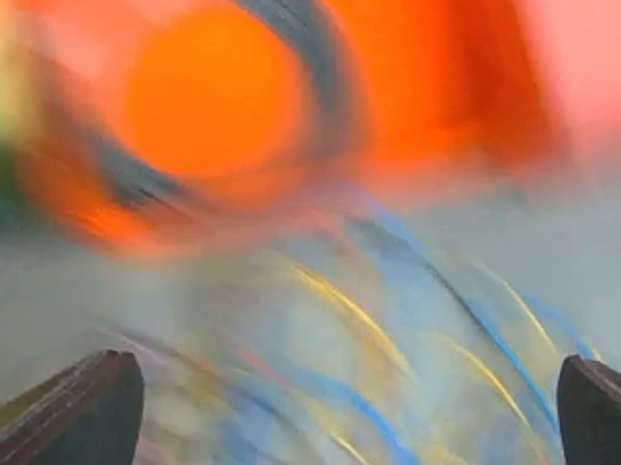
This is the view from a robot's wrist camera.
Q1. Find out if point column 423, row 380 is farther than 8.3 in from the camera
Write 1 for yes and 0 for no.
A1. 1

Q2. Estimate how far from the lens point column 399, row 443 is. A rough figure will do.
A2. 33 cm

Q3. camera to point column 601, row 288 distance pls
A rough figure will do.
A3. 37 cm

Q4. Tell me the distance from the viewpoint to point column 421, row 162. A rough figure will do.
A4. 36 cm

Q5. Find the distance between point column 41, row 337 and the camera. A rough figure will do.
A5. 30 cm

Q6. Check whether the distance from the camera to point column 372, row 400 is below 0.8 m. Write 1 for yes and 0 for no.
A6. 1

